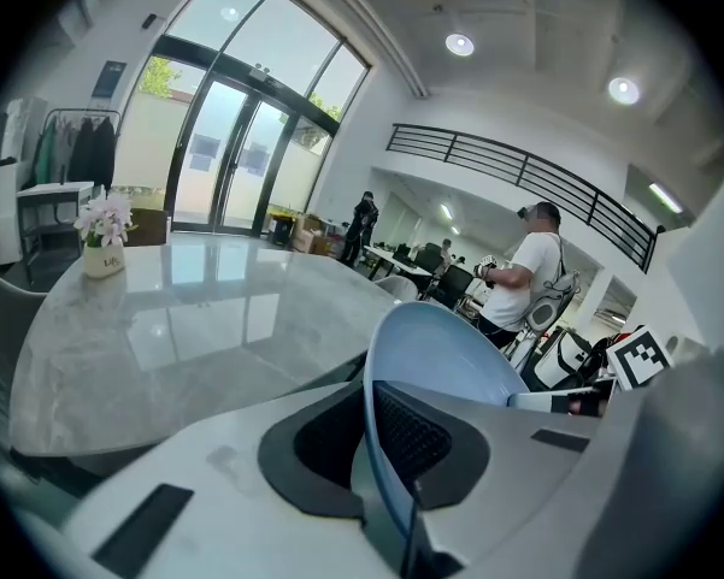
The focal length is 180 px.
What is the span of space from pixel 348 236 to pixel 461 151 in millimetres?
2953

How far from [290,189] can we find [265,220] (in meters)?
0.78

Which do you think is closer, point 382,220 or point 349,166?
point 349,166

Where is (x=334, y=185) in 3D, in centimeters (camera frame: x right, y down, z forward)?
(-57.9, -217.0, 350.5)

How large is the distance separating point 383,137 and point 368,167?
0.87 m

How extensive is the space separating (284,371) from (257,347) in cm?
7.5

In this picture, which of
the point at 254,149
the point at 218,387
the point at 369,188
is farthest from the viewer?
the point at 369,188

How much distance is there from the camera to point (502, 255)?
17.615 ft

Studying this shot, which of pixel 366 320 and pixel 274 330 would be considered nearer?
pixel 274 330

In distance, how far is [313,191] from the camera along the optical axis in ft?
11.37

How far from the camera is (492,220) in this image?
3993mm

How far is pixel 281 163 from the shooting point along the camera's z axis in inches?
106.05

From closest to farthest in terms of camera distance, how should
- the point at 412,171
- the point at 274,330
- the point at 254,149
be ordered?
the point at 274,330 → the point at 254,149 → the point at 412,171

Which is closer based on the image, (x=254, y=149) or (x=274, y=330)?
(x=274, y=330)

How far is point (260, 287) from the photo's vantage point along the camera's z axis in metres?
0.50

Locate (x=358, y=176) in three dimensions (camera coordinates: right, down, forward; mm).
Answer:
(-85, -2587, 3785)

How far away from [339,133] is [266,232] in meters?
2.50

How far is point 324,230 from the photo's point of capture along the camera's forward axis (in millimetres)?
3390

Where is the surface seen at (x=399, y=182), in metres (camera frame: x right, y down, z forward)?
(1.109, -3.219, 4.963)

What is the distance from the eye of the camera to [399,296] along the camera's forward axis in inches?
42.84

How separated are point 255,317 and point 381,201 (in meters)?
5.18

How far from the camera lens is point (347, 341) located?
438mm

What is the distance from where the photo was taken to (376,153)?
3758mm
